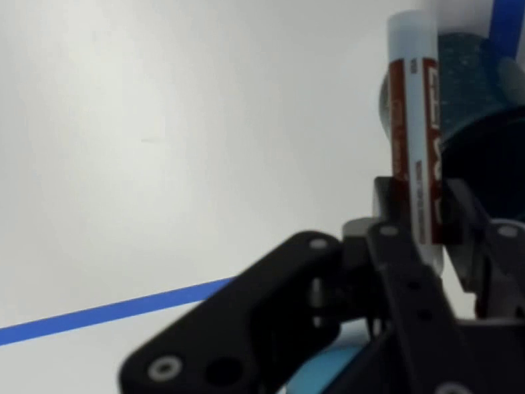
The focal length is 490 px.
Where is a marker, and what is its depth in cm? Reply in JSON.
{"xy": [413, 31], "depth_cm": 17.2}
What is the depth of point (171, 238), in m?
0.387
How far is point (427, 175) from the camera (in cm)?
16.1
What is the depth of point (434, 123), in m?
0.166
